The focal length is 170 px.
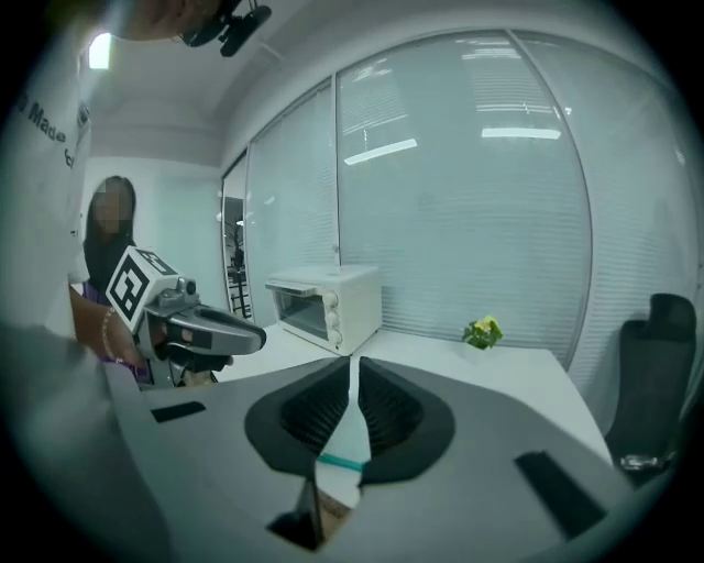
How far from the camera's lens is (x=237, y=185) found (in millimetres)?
1783

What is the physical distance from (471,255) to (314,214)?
30.85 inches

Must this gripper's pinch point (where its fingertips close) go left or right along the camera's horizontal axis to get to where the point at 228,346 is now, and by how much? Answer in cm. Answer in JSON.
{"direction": "left", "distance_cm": 12.4}

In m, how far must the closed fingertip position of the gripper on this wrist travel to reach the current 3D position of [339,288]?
0.36

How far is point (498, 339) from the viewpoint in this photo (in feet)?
1.24

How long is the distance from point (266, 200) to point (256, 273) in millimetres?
615

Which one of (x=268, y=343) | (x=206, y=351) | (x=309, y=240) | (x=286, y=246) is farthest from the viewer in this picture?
(x=286, y=246)

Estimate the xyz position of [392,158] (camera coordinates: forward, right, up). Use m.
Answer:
(0.605, 0.166, 0.517)

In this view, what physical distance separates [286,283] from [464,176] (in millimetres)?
752

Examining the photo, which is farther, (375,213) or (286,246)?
(286,246)

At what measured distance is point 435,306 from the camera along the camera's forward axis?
0.61 meters

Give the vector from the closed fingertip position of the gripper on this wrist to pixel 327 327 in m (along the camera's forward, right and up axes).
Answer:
(0.427, -0.078, -0.101)

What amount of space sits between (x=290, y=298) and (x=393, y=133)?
838 millimetres

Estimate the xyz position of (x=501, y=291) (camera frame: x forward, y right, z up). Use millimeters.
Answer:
(471, 519, -40)

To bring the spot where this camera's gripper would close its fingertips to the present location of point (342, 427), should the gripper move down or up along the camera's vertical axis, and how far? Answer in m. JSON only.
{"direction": "down", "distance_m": 0.258}

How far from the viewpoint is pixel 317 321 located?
567 mm

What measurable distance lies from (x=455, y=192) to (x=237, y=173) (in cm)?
240.2

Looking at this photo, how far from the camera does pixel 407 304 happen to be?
67.4cm

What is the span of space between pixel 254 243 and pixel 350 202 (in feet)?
3.28

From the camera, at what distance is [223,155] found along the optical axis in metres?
1.62

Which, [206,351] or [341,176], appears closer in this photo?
[206,351]

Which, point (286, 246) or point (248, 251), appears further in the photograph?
point (248, 251)

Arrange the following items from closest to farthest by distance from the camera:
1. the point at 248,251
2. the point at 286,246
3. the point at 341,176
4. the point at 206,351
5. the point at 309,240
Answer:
the point at 206,351 < the point at 341,176 < the point at 309,240 < the point at 286,246 < the point at 248,251

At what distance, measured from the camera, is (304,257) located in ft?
3.17

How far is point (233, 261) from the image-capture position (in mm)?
2102

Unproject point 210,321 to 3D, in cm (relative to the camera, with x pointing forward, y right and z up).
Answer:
(14.2, -15.1, -4.4)

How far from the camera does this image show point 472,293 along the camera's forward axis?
0.53 m
